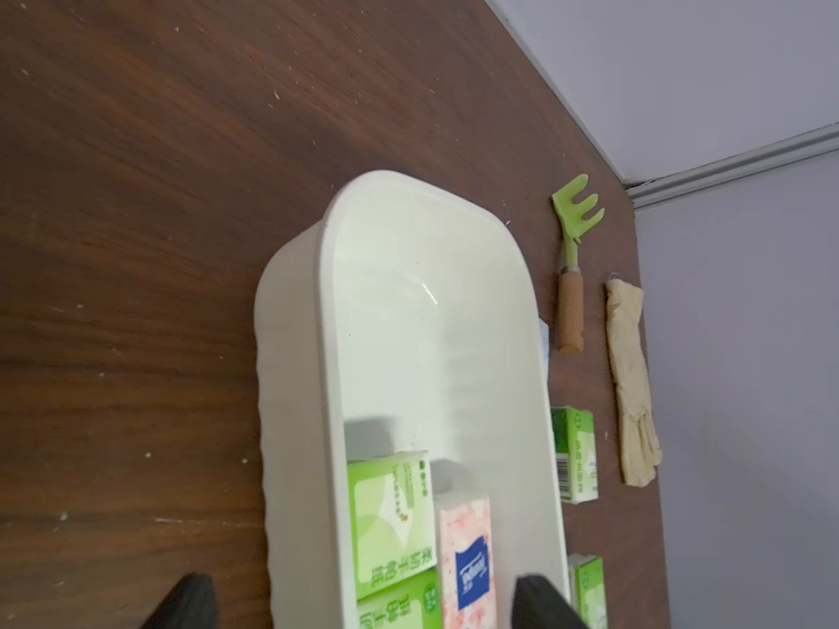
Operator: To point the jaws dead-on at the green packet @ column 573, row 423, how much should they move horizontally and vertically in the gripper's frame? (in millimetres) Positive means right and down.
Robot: [170, 160]
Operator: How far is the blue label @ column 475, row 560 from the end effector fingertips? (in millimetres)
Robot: 175
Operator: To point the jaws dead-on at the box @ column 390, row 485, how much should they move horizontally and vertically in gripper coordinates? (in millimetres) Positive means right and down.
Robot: [7, 69]
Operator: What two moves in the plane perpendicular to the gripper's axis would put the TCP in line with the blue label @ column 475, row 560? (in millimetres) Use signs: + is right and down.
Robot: [55, 131]
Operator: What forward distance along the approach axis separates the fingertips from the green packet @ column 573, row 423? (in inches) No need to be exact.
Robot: 10
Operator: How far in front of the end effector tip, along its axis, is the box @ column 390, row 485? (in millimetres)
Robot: 91
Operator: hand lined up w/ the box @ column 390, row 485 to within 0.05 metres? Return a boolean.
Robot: false
